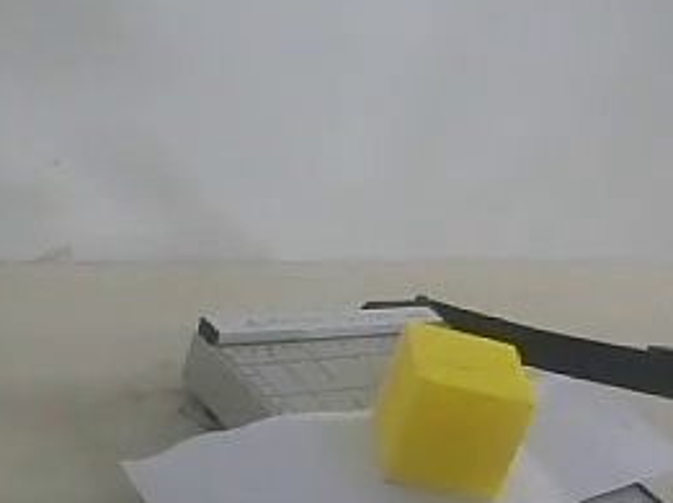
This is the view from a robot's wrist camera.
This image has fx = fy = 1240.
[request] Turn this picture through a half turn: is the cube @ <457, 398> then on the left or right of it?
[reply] left
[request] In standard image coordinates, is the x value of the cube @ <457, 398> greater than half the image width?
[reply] yes
